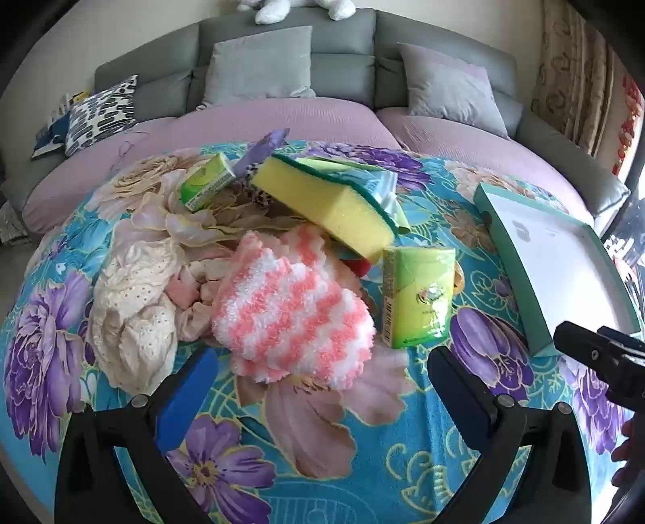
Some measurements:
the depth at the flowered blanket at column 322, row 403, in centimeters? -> Close to 13.5 cm.
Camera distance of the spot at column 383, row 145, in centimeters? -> It's roughly 43.4 cm from the lens.
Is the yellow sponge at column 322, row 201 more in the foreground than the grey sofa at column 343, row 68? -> yes
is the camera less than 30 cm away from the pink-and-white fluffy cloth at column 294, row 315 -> yes
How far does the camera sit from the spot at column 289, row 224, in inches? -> 9.1 in.
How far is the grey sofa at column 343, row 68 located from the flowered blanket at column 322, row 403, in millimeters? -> Close to 1052 mm.
